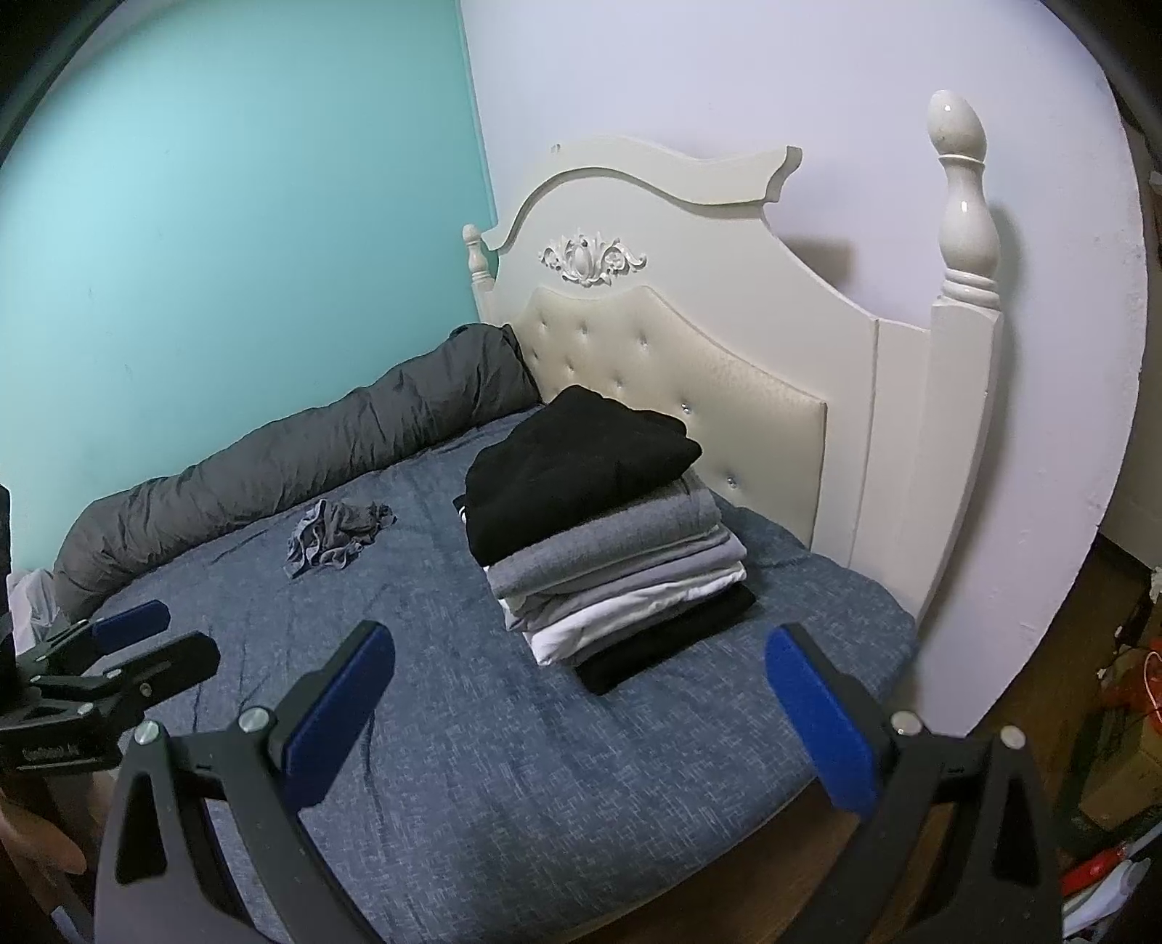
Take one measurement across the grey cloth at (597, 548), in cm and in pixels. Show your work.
True span: about 23.3 cm
Edge pixels: (495, 596), (713, 494)
Span in pixels = sqrt((713 - 495)^2 + (596 - 494)^2) = 241 px
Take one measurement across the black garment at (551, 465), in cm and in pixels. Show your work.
True span: about 23.4 cm
Edge pixels: (466, 504), (663, 415)
Span in pixels = sqrt((663 - 466)^2 + (504 - 415)^2) = 216 px
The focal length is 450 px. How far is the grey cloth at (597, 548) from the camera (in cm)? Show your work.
Distance = focal length * true span / span in pixels = 450 * 23.3 / 241 = 43.5 cm
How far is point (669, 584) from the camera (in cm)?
43.8
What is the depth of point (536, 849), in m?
0.31
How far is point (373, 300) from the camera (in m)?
1.17
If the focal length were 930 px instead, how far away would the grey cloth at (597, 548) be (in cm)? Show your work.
Distance = focal length * true span / span in pixels = 930 * 23.3 / 241 = 89.9 cm
